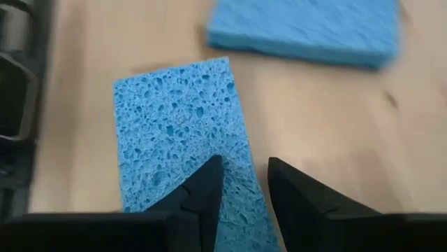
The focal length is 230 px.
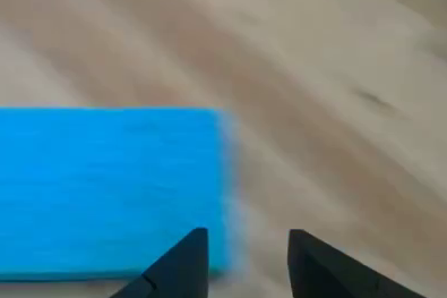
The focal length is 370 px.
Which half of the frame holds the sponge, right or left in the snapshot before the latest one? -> right
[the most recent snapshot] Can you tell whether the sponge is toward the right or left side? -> left
